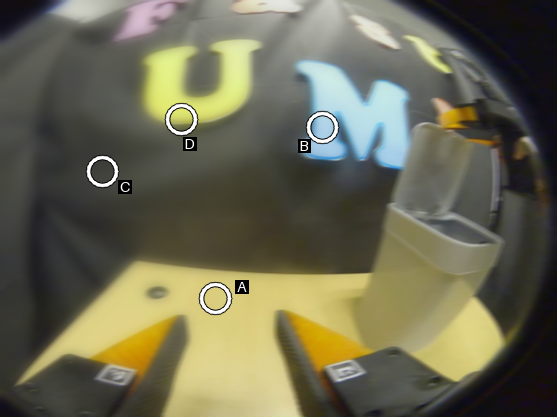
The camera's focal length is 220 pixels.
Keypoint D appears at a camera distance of 48.5 cm.
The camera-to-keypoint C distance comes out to 47.8 cm.
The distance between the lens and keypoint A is 47.1 cm.
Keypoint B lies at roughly 53.1 cm from the camera.
